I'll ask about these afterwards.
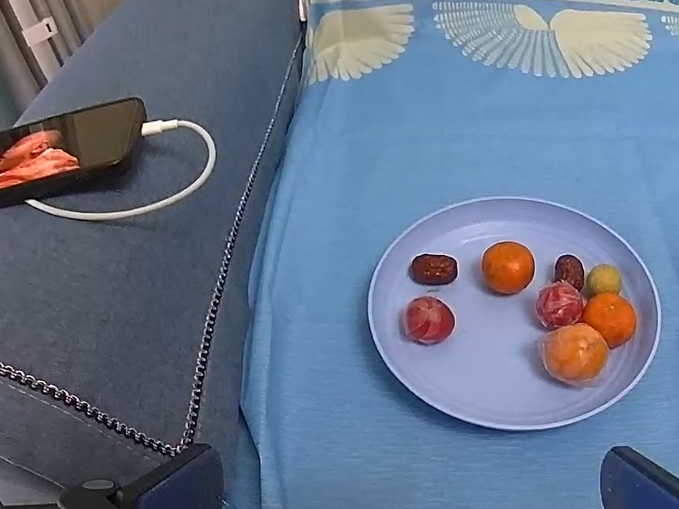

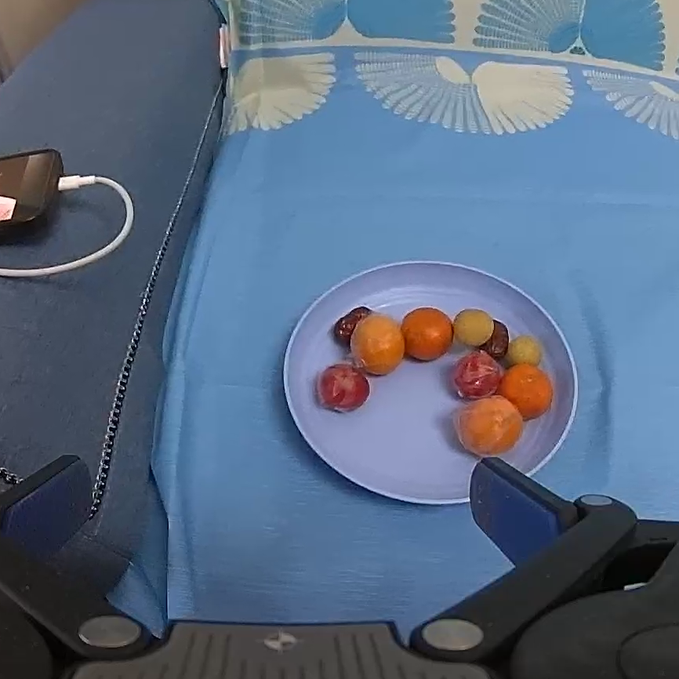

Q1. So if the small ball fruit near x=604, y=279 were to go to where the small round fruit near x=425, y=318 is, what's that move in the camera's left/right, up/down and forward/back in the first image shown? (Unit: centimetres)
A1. left: 12.6, down: 2.7 and back: 1.5

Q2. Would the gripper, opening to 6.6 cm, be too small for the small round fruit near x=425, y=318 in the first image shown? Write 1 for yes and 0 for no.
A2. 0

